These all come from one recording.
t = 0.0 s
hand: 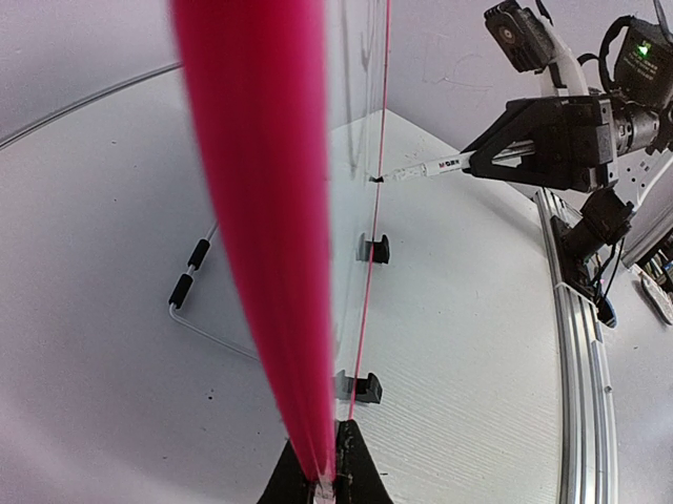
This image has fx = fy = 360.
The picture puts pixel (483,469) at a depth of 24.5 centimetres.
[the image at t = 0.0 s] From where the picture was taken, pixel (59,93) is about 36.6 centimetres away.
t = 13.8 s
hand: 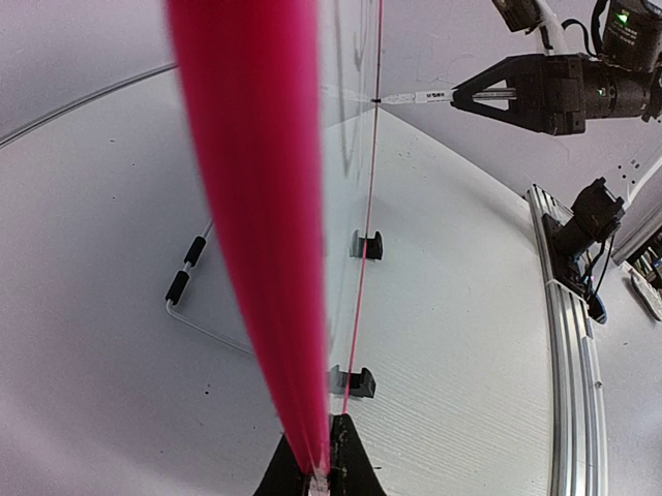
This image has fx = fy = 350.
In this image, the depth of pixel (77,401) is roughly 18.0 centimetres.
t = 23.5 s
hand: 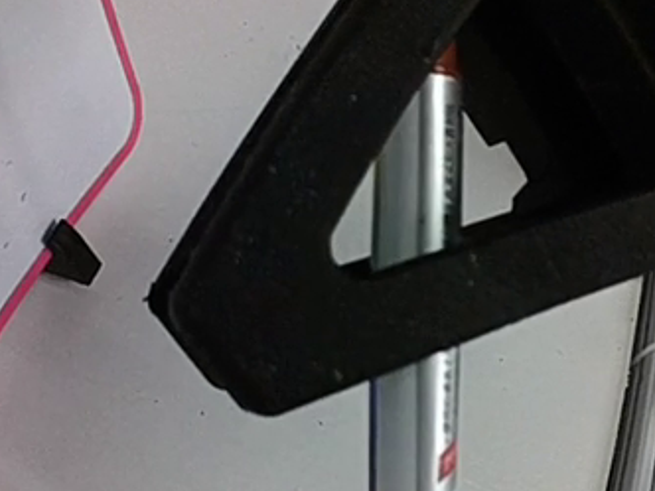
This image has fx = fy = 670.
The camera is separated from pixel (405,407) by 6.9 centimetres.
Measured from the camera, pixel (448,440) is 7.0 centimetres away.
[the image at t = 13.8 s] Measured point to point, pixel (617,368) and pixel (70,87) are 92.1 centimetres apart.
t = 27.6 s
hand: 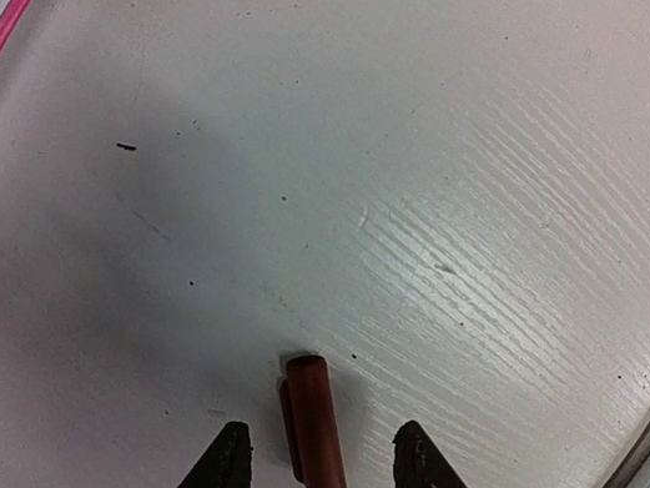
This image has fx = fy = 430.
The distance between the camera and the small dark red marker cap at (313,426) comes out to 10.8 centimetres.
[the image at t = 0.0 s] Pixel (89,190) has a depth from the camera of 29.6 centimetres.
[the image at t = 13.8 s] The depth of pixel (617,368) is 39.5 centimetres.
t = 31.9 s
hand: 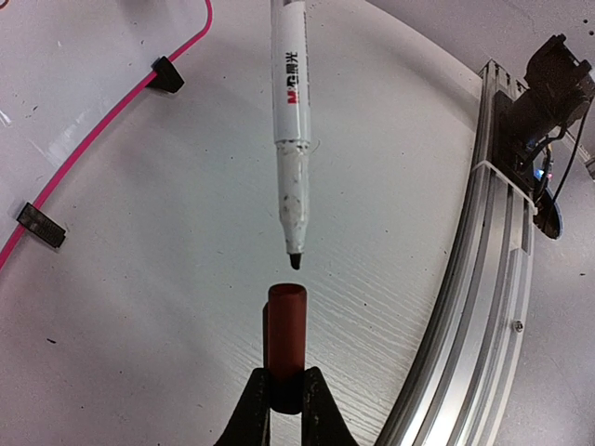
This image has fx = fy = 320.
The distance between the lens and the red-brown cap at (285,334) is 8.2 centimetres.
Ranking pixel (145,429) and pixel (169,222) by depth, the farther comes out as pixel (169,222).
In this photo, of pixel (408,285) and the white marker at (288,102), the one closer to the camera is the white marker at (288,102).
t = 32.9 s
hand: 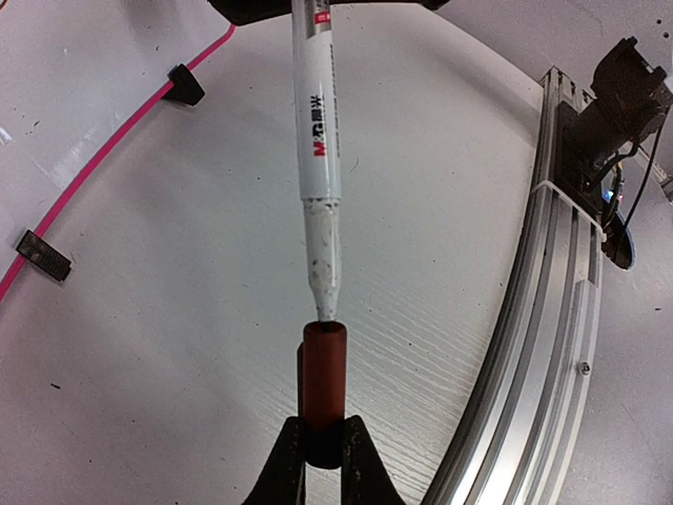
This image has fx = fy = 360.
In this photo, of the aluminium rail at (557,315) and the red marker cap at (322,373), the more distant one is the aluminium rail.
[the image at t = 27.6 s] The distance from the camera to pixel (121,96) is 11.0 centimetres.
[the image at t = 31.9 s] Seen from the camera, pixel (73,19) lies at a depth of 14.0 centimetres.
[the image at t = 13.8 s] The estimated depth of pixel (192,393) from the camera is 21.8 centimetres.
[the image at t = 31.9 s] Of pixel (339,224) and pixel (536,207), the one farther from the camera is pixel (536,207).
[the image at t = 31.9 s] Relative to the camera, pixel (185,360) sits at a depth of 16.2 centimetres.
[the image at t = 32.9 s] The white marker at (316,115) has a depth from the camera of 7.6 centimetres.
